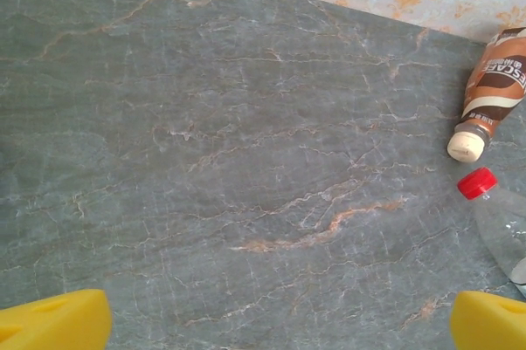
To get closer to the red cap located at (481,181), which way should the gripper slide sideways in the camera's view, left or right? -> Right
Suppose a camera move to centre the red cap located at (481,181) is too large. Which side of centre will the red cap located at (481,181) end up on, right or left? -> Left
